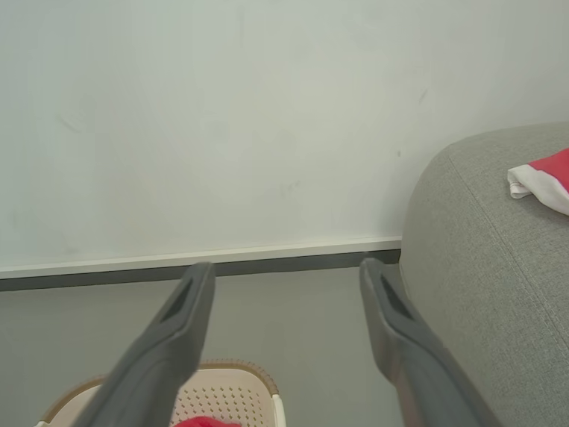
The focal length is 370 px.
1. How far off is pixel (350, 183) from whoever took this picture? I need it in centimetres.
69.0 cm
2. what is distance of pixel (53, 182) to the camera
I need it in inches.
28.3 in
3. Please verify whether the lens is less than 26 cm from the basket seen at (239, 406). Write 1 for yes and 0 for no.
0
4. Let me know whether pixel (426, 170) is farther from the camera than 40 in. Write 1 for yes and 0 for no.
0
